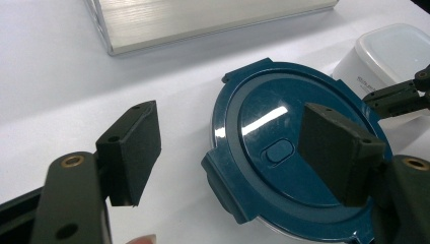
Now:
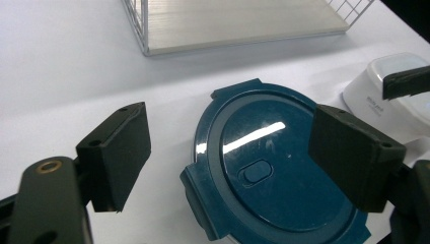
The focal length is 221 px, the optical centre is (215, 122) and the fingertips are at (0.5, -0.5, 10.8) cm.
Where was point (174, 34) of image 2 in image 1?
[141, 28]
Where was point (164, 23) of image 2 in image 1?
[129, 18]
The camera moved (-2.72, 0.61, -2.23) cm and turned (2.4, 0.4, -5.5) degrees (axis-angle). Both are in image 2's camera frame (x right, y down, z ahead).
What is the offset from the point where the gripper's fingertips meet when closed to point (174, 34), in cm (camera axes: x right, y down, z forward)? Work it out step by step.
Match in image 1: (141, 28)
Lens distortion: small
Without the rotation = (141, 28) rotated by (-2.4, -0.4, 5.5) degrees = (149, 32)
Disparity in x = 149 - 174 = -25 px
Pixels from centre = 149 - 215 = -66 px
Depth = (focal length * move right - pixels from centre * move ahead) / disparity = (221 * (-2.72) - (-66) * (-2.23)) / (-25) = (-601.12 - 147.18) / (-25) = -748.3 / (-25) = 29.9 cm
Right of the camera = (x - centre x) * depth / focal length = (174 - 215) * 29.9 / 221 = -5.5 cm
Down from the camera = (y - centre y) * depth / focal length = (34 - 122) * 29.9 / 221 = -11.9 cm
Offset = (right, down, depth) - fingertips = (-5.5, -11.9, 29.9) - (0.5, -0.5, 10.8) = (-6.0, -11.4, 19.1) cm
Between the fingers? no
